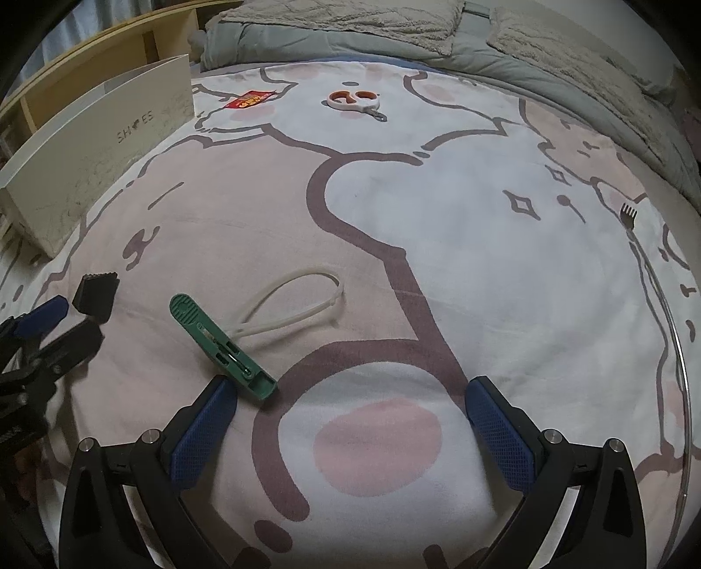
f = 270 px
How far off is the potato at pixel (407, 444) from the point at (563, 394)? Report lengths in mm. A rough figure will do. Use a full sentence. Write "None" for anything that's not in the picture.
None
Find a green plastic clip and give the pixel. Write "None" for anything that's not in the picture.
(221, 344)
